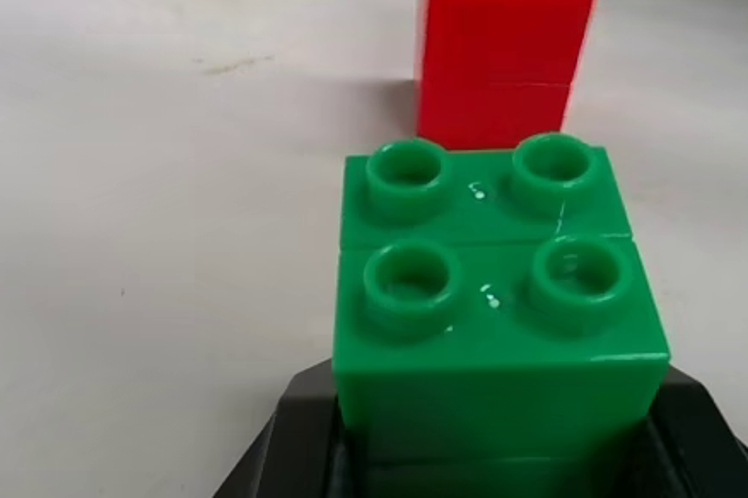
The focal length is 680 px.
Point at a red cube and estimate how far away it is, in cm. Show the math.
Location: (504, 28)
Opposite edges: (422, 34), (582, 40)
Apparent size = √((582 − 422)² + (40 − 34)²) = 160 px
Physical size ≈ 2.9 cm
Distance from the camera = focal length × physical size ÷ apparent size = 680 × 2.9 ÷ 160 = 12.3 cm
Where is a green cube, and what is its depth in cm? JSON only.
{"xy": [497, 316], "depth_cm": 7.1}
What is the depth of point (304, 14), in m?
0.172
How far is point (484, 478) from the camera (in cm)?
8.3
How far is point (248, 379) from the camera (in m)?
0.100
